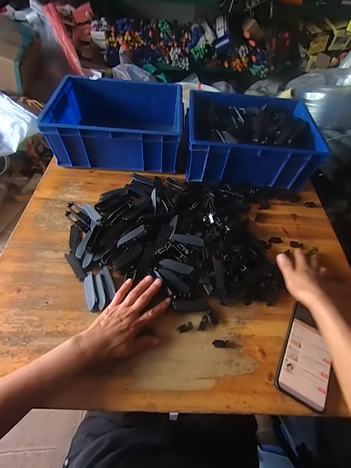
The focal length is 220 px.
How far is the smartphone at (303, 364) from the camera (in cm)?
38.8
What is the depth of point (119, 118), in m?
0.583
